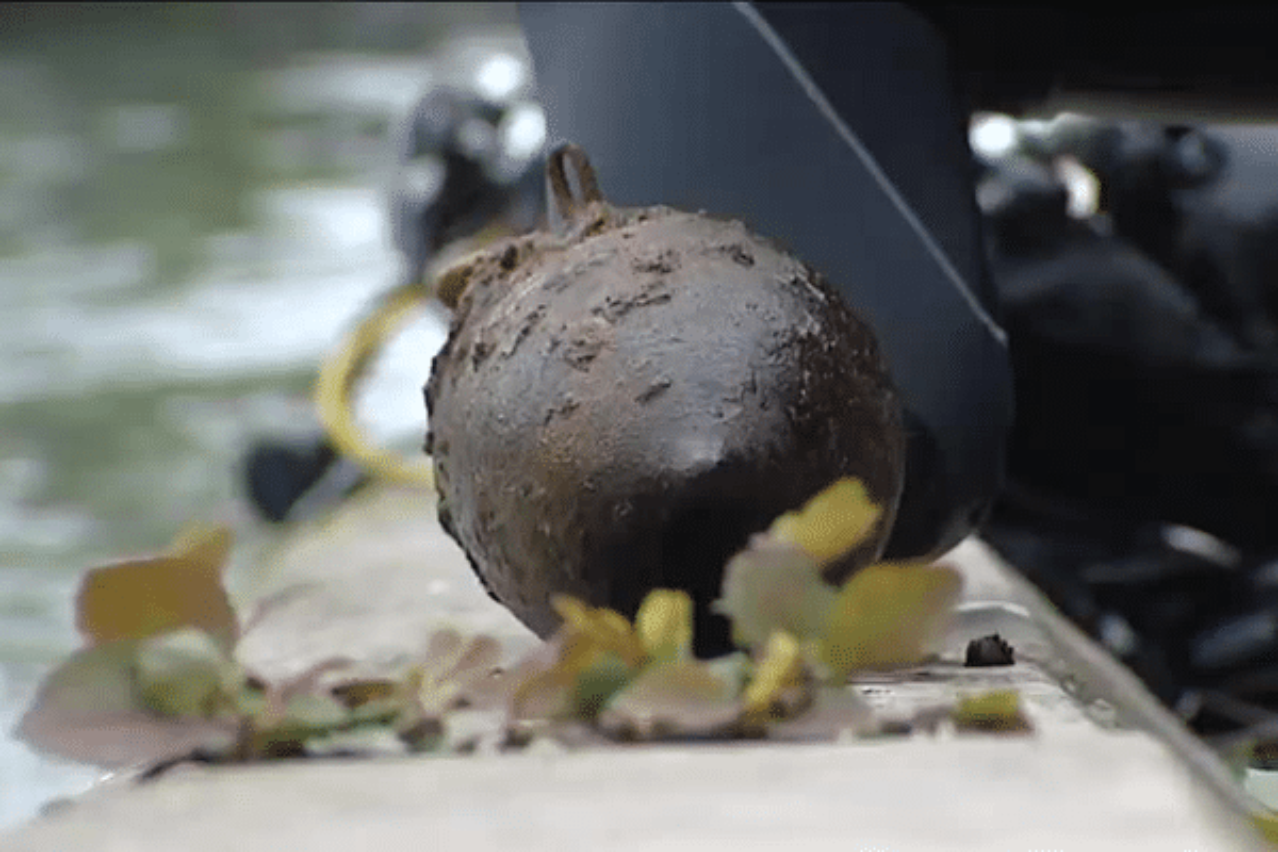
- the green leaf at pixel <109, 714> camera distance: 70.5 centimeters
- camera range to the yellow leaf at pixel <160, 593>: 73.3 centimeters
- depth reading for the rusty round bomb: 79.1 centimeters
